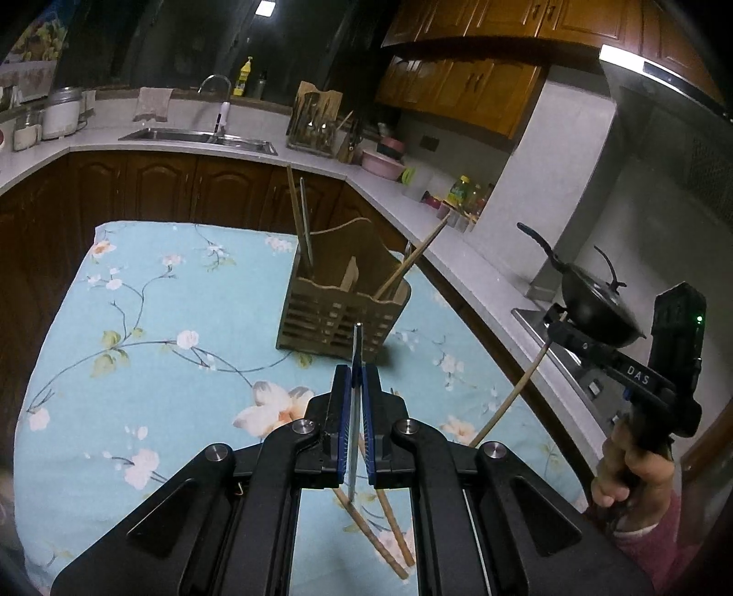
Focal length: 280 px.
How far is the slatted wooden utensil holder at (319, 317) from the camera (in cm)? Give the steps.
Real size ≈ 19.0 cm
Opposite edges: (335, 355), (363, 217)
Size in the image = sqrt((363 - 335)^2 + (355 - 217)^2) = 141 px
Depth = focal length * real size / size in the image = 280 * 19.0 / 141 = 37.7 cm
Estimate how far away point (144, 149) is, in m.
0.827
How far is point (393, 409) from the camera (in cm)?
8.5
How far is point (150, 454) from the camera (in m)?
0.191
